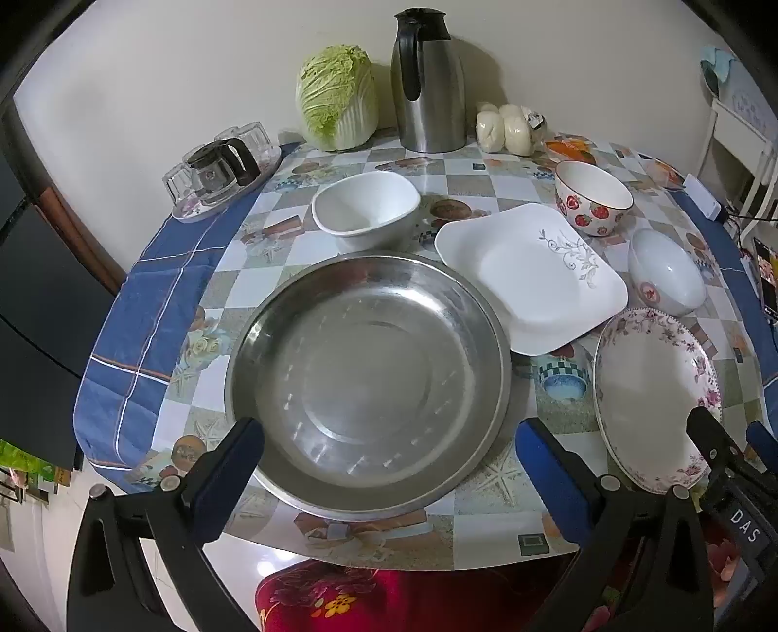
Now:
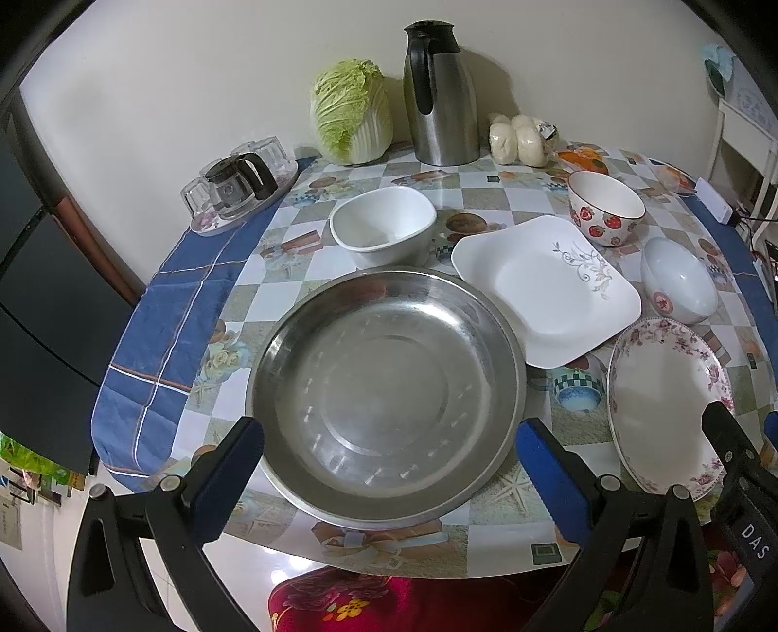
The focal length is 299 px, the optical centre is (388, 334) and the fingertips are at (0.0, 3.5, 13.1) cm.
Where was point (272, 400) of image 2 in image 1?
[252, 388]
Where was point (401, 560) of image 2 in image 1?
[386, 552]
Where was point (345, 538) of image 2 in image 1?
[329, 530]
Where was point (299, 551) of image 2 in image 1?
[282, 543]
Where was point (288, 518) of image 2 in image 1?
[270, 510]
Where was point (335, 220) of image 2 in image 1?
[317, 205]
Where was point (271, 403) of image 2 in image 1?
[251, 391]
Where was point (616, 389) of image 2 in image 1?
[602, 379]
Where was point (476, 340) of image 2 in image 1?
[460, 326]
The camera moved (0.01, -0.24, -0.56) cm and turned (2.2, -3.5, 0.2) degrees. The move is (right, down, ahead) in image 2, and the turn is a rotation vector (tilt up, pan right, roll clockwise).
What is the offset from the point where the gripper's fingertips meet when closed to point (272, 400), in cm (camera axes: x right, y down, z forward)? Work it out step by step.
In image 1: (252, 388)
Lens distortion: small
Corrected for the turn = (252, 388) rotated by (-2.2, 3.5, -0.2) degrees = (273, 399)
Parallax in x = 273 − 272 = 1 px, too small to triangulate
Depth ≈ 25.4 cm
Right of the camera ≈ -10.6 cm
Down from the camera ≈ 6.0 cm
From the fingertips = (right, down, depth) − fingertips = (-10.6, 6.0, 25.4) − (0.0, 3.5, 13.1) = (-10.6, 2.5, 12.3) cm
Would the fingertips close on that exact spot? no
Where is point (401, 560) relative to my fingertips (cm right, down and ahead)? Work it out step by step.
In image 1: (386, 552)
Lens distortion: too large to triangulate
Depth ≈ 15.4 cm
Right of the camera ≈ 0.9 cm
Down from the camera ≈ 14.8 cm
From the fingertips = (right, down, depth) − fingertips = (0.9, 14.8, 15.4) − (0.0, 3.5, 13.1) = (0.9, 11.3, 2.3) cm
Would the fingertips close on that exact spot? no
